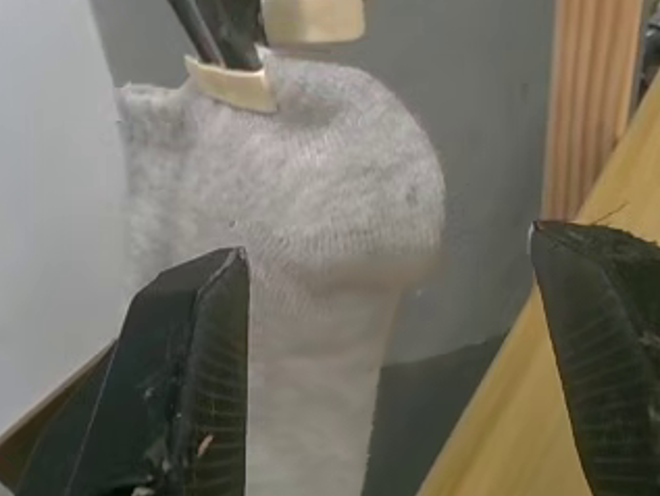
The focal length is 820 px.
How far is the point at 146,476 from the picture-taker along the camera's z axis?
0.064 metres

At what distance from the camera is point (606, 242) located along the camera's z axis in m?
0.093

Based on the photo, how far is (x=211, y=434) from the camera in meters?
0.075

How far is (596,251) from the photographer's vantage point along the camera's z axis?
9.1cm

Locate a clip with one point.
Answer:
[213, 11]

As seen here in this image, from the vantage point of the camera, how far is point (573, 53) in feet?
1.467

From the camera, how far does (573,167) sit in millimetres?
483

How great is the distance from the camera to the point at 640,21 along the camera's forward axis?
0.406 meters

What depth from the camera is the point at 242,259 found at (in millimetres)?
105
